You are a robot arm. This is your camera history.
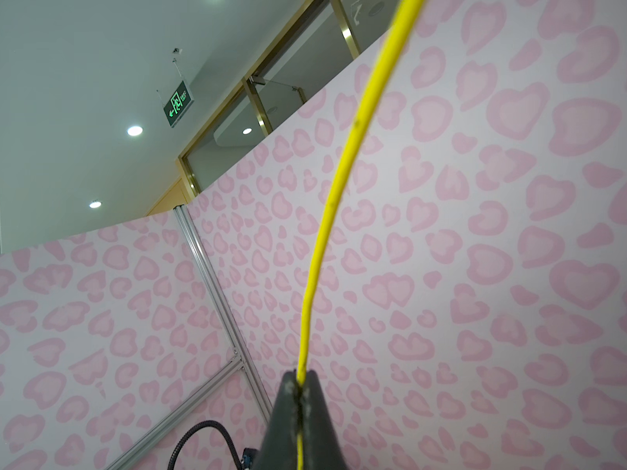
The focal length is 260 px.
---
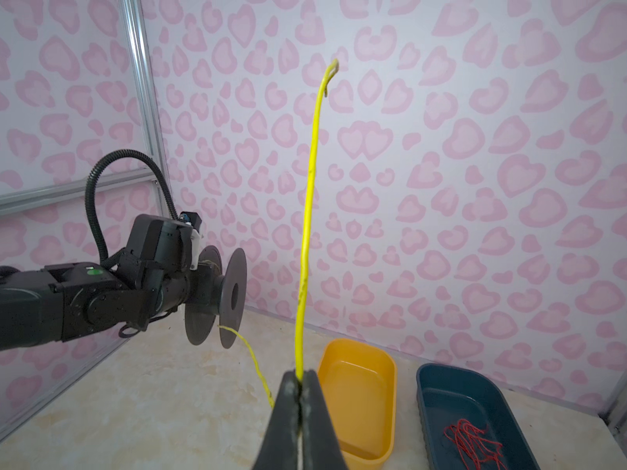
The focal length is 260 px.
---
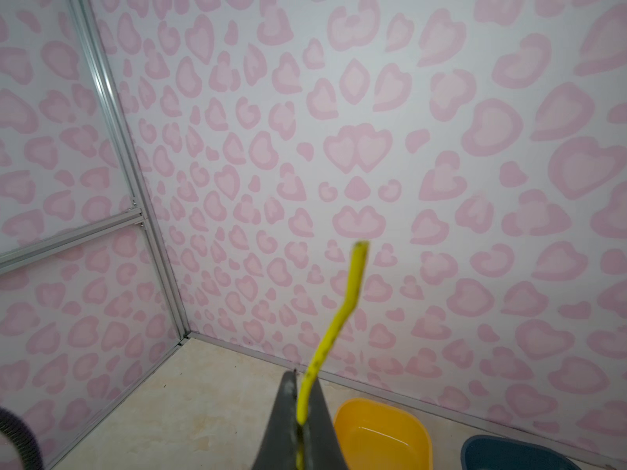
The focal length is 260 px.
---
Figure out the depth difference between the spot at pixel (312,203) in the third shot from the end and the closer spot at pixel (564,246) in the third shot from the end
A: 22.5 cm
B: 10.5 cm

A

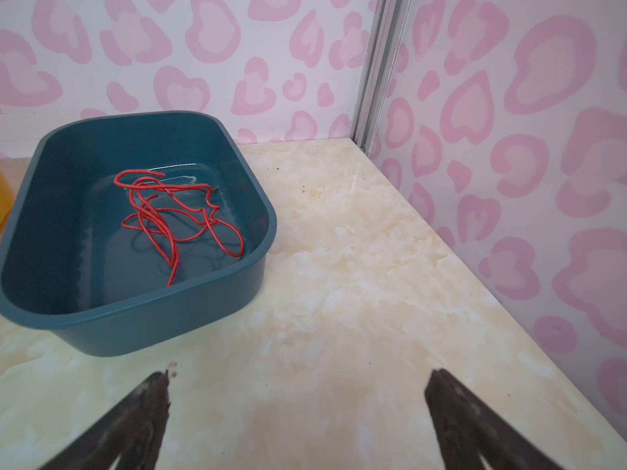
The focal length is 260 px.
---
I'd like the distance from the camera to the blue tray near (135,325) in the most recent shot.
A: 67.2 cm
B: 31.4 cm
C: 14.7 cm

C

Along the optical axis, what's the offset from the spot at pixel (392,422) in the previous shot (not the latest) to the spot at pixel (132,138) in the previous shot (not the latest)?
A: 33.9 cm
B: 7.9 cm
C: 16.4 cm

C

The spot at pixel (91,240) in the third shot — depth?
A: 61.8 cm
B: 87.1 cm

A

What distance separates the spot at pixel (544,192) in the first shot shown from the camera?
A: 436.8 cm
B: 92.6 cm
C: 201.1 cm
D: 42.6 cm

D

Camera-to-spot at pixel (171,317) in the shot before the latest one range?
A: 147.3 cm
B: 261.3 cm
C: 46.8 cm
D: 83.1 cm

D

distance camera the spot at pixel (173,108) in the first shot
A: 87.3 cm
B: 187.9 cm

B

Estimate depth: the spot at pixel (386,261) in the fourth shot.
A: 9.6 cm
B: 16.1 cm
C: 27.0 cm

C

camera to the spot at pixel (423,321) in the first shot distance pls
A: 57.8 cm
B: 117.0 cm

A

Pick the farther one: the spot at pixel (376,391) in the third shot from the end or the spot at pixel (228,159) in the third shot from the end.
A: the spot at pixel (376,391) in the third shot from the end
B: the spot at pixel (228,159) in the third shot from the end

B

